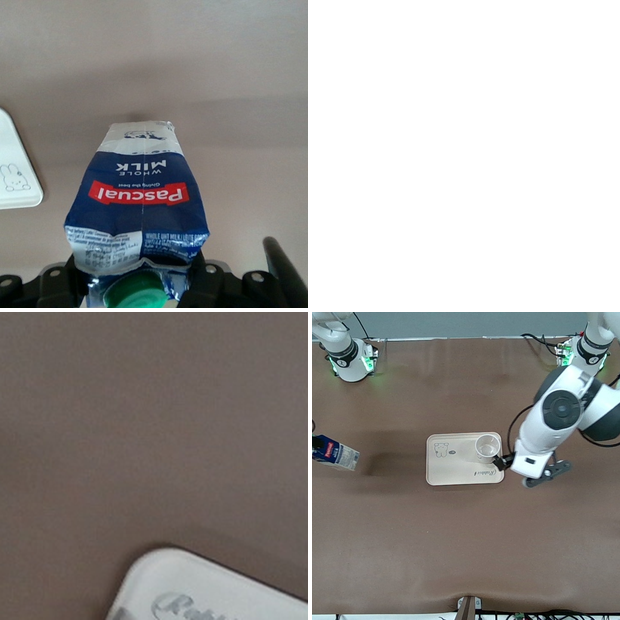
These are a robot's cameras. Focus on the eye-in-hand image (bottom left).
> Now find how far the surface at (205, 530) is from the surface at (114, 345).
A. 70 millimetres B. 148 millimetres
B
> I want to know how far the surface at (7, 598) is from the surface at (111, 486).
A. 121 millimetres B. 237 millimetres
A
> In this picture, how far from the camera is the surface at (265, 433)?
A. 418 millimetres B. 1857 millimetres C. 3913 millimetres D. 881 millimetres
A
